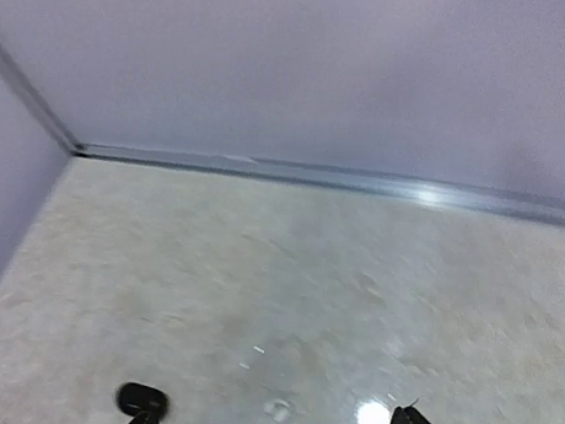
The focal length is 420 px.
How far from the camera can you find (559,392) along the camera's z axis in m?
0.32

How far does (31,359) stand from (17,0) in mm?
521

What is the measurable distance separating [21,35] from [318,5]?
1.590 feet

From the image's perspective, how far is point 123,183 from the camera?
0.65 metres

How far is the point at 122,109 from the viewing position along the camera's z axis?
621 millimetres

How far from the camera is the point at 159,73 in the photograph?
51.6cm

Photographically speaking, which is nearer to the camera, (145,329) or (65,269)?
(145,329)

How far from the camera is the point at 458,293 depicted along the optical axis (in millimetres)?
413

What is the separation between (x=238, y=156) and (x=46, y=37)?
0.35 m

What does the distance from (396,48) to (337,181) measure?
0.710 ft

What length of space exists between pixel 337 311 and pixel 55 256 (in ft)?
1.50

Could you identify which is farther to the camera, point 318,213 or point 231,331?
point 318,213

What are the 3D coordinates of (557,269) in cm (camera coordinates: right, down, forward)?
(30.2, 6.2, 39.1)

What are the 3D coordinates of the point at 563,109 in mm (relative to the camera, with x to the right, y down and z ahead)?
(272, -99, 336)

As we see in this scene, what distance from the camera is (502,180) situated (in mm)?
451

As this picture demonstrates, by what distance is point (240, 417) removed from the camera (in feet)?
1.31

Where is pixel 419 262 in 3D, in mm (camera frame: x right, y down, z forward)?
(152, 55, 446)

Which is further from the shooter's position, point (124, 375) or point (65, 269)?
point (65, 269)

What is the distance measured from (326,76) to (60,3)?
36.2 centimetres

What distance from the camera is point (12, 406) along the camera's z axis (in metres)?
0.47

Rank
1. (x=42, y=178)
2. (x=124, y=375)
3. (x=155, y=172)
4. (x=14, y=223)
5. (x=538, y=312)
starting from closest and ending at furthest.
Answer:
(x=538, y=312), (x=124, y=375), (x=155, y=172), (x=14, y=223), (x=42, y=178)

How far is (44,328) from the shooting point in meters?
0.53

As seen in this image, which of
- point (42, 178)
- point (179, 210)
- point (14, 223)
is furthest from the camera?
point (42, 178)
